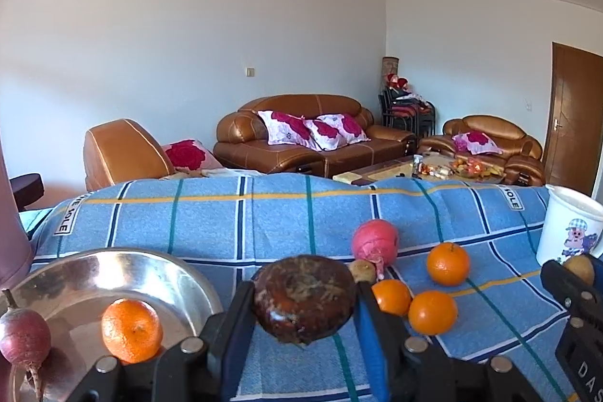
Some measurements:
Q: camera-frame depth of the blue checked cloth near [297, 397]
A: It's about 6.4 inches away.
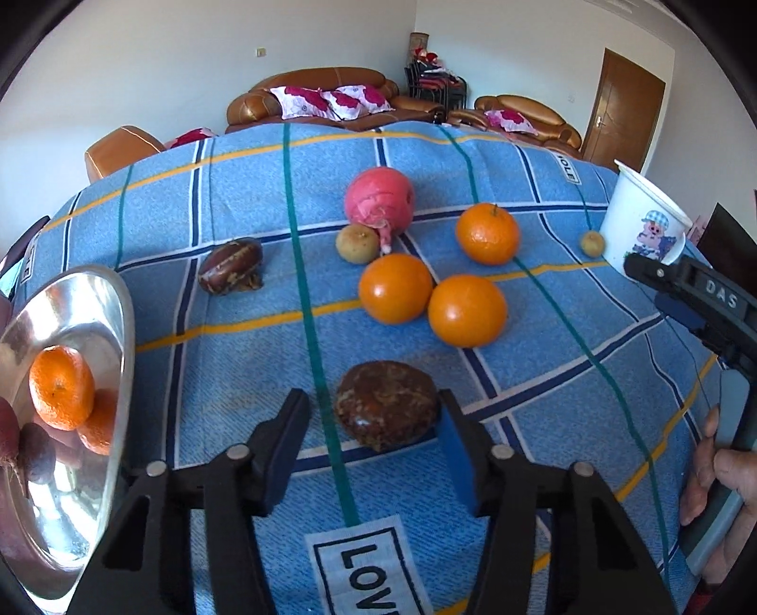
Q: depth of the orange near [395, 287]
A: It's about 5.4 inches away.
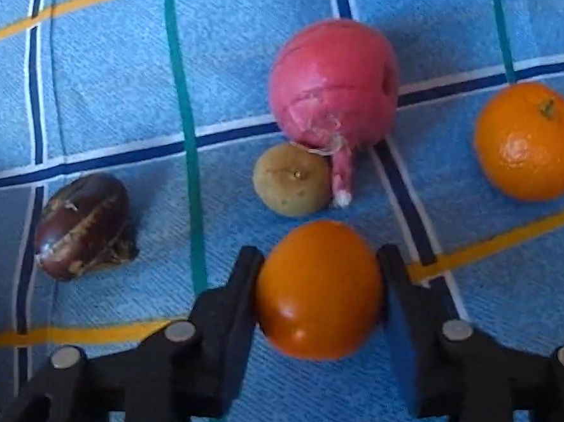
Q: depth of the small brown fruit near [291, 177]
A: It's about 5.0 inches away.
